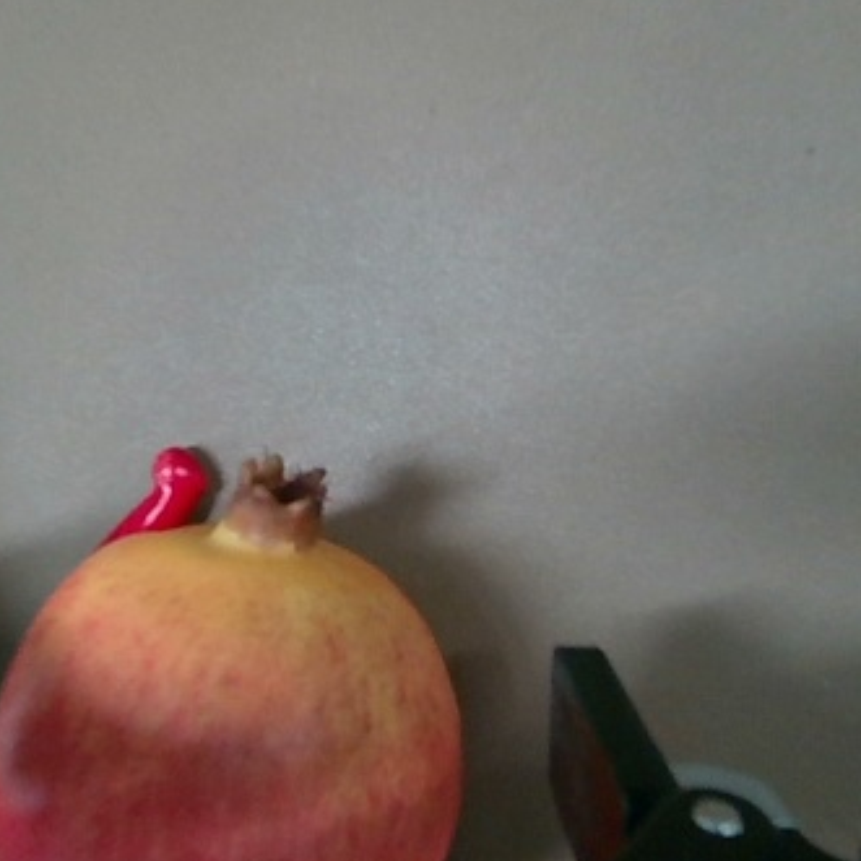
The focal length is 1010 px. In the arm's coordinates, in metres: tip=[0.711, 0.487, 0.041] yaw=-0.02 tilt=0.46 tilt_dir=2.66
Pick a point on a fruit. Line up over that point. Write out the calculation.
Fruit: pixel (225, 737)
Going straight down, the gripper lands at: (265, 667)
Gap right in the picture ≈ 0.007 m, after correcting for the viewing angle (in raw pixels, the point is left of the landing spot)
Gap up in the picture ≈ -0.003 m
Picture right, in the arm's axes = (cos(yaw), sin(yaw)) = (cos(-0.02), sin(-0.02)) = (1.000, -0.020)
Picture up, in the arm's axes = (-sin(yaw), cos(yaw)) = (0.020, 1.000)
Move = gap right × picture right + gap up × picture up = 0.007 × (1.000, -0.020) + (-0.003) × (0.020, 1.000) = (0.007, -0.003) m
New position = tip + move = (0.711, 0.487) + (0.007, -0.003) = (0.718, 0.484) m
Length of the move = √(0.007² + (-0.003)²) = 0.008 m
Already lined up (within 0.02 m)? 0.008 < 0.02, so yes
